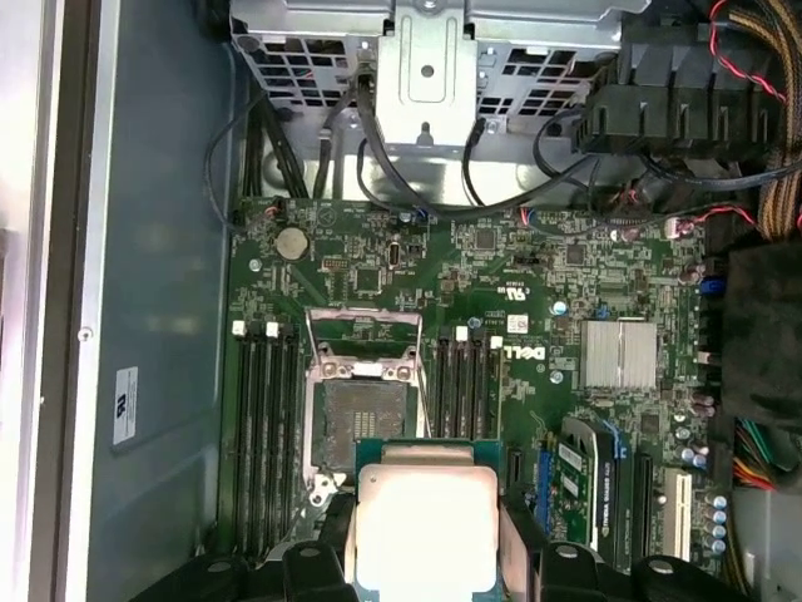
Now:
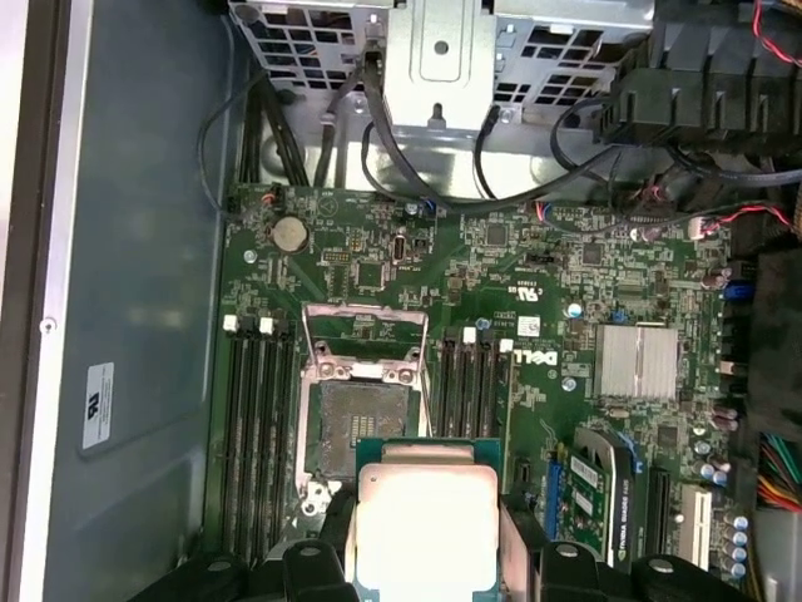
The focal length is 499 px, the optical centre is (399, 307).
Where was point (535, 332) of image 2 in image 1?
[524, 330]
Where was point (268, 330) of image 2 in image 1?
[274, 334]
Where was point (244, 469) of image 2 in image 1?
[255, 464]
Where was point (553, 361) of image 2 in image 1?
[541, 356]
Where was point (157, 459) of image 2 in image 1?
[175, 455]
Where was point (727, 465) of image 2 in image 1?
[706, 449]
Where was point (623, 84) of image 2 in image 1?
[595, 100]
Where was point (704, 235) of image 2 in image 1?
[680, 234]
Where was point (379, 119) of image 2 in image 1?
[372, 137]
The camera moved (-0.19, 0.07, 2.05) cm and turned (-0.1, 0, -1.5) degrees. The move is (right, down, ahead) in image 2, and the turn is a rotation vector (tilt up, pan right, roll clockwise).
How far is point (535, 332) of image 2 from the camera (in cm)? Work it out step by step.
In image 1: (524, 330)
Lens distortion: small
Corrected for the turn = (524, 330) rotated by (0.1, 0, 1.5) degrees = (523, 332)
Disparity in x = 523 - 535 = -12 px
Pixels from centre = 523 - 399 = 124 px
Depth = (focal length * move right - pixels from centre * move ahead) / disparity = (499 * (-0.19) - 124 * 2.05) / (-12) = (-94.81 - 254.2) / (-12) = -349.01 / (-12) = 29.1 cm
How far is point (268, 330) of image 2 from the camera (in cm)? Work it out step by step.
In image 1: (274, 334)
Lens distortion: small
Corrected for the turn = (274, 334) rotated by (0.1, 0, 1.5) degrees = (273, 330)
Disparity in x = 273 - 268 = 5 px, too small to triangulate
Depth ≈ 27.9 cm
